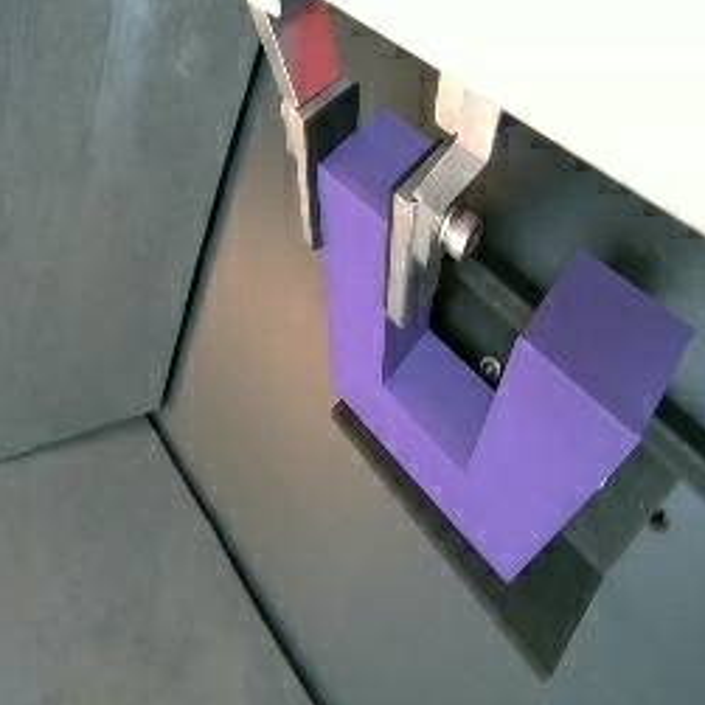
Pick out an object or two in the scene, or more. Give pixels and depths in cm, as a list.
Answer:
- block (509,414): 12.1 cm

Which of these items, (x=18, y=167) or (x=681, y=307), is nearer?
(x=681, y=307)

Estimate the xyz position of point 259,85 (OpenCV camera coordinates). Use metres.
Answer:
(-0.058, -0.125, 0.271)

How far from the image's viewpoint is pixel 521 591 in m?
0.178

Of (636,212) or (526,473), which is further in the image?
(636,212)

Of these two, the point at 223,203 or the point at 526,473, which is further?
the point at 223,203

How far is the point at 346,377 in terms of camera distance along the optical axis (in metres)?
0.196

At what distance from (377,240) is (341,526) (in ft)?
0.560

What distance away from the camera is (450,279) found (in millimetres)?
206

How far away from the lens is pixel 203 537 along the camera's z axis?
323 mm

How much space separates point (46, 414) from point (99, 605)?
0.402 feet

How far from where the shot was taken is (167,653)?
294mm

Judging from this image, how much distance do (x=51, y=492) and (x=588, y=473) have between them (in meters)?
0.386

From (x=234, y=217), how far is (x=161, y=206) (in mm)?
49

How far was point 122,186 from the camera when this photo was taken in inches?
11.15

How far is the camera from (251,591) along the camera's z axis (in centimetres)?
31.5

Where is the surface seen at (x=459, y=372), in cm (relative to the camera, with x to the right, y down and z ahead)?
(4.3, 0.6, 18.0)

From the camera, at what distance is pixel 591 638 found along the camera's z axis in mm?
191
